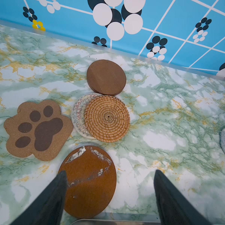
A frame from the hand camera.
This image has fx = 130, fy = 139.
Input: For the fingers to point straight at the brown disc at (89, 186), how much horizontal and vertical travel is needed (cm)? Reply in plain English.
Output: 3.6 centimeters left and 14.2 centimeters down to line up with the brown disc at (89, 186).
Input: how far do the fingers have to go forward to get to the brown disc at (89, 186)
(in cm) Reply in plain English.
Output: Around 8.2 centimeters forward.
